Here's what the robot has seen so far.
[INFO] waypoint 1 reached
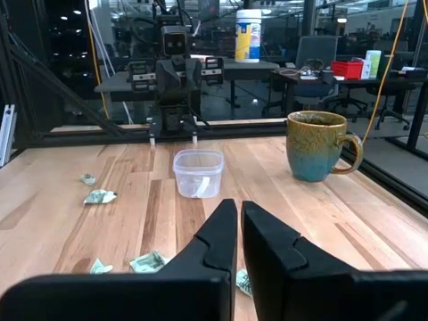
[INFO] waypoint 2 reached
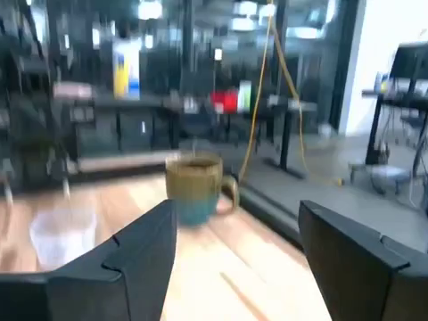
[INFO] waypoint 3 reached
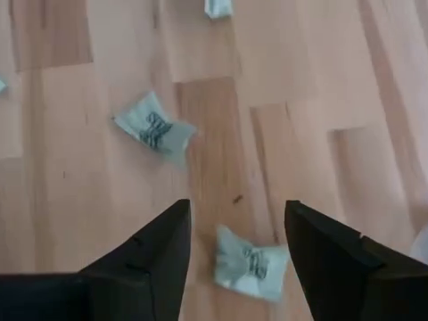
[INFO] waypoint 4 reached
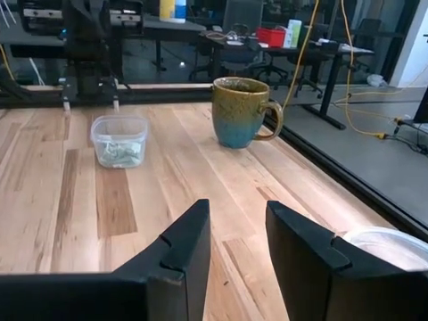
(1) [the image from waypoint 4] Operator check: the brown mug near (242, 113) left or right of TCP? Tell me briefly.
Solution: Right!
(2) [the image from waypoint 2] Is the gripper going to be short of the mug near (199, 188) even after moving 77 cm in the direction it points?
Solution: no
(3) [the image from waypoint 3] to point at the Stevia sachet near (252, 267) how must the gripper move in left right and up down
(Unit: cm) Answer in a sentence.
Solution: Shift 1.1 cm to the right and 5.8 cm down.
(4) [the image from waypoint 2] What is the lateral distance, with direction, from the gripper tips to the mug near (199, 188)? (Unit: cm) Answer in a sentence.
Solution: My estimate is 3.5 cm to the left.
